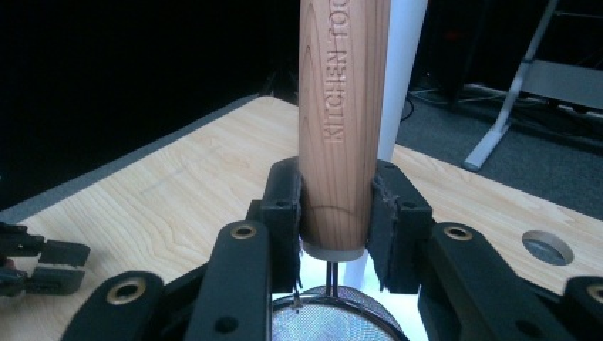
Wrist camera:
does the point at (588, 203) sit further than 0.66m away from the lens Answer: Yep.
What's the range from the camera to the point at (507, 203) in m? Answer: 0.411m.
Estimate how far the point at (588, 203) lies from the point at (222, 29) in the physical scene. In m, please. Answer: 1.618m.
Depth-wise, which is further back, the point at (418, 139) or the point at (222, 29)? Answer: The point at (418, 139).
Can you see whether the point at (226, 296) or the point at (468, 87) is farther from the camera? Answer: The point at (468, 87).
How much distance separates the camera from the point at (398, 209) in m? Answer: 0.075m.
